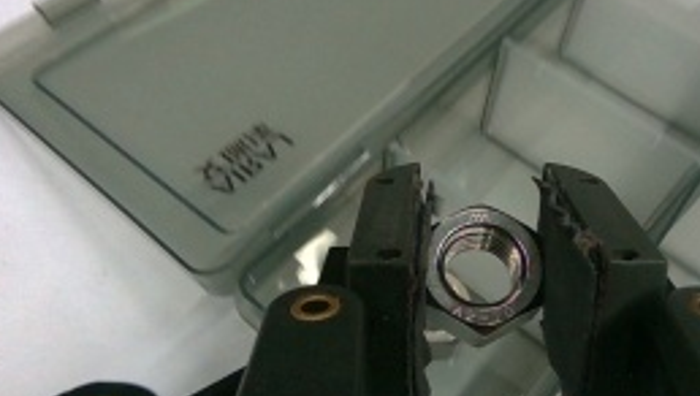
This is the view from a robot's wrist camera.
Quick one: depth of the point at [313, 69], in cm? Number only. 20.9
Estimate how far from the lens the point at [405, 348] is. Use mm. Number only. 79
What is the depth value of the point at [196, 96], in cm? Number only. 20.4
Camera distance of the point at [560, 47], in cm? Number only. 20.7
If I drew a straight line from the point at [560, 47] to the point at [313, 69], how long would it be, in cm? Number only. 8.9
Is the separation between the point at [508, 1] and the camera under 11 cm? No
